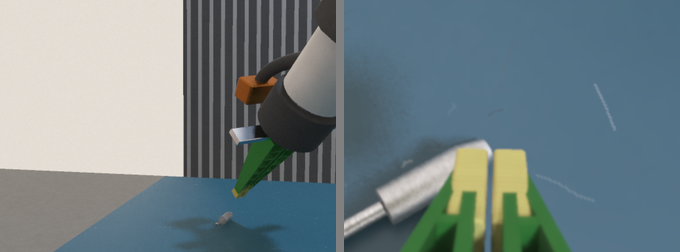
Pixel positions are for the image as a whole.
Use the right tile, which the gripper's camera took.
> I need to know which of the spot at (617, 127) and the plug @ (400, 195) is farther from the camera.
spot at (617, 127)
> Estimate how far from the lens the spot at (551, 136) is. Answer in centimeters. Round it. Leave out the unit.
16
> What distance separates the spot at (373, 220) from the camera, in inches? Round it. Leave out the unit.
6
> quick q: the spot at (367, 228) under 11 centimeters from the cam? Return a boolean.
False
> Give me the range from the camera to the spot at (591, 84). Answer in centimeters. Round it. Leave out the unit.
17
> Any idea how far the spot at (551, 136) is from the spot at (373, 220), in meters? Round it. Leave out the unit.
0.05
